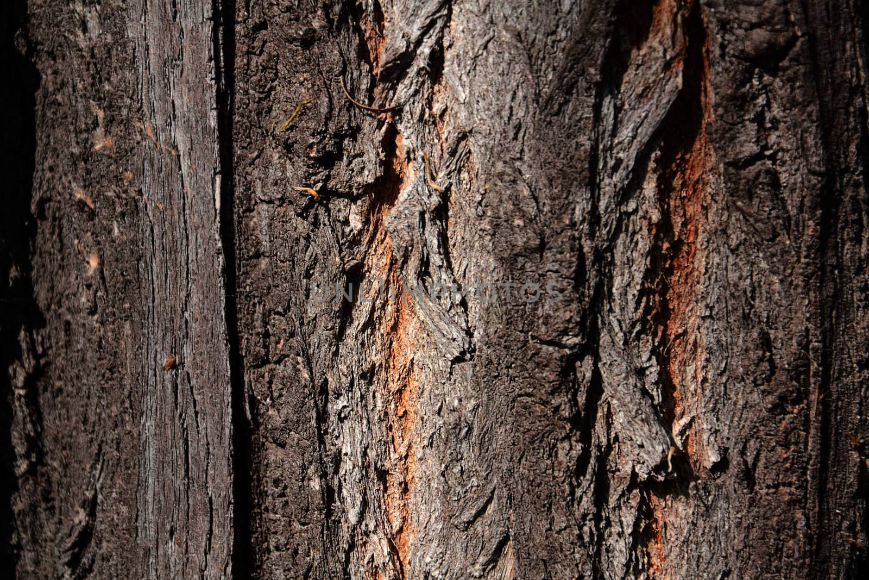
The depth of the small wood splinter @ (365, 105) is 32.5 cm.
The depth at the spot at pixel (319, 418) is 33.5 cm.
Measured from the camera, the spot at pixel (150, 105) is 33.5 cm away.
Along the camera's viewing axis, the spot at pixel (495, 319) is 32.3 cm out.
The direct distance between the small wood splinter @ (365, 105) and the spot at pixel (495, 319) works out to 11.8 cm.
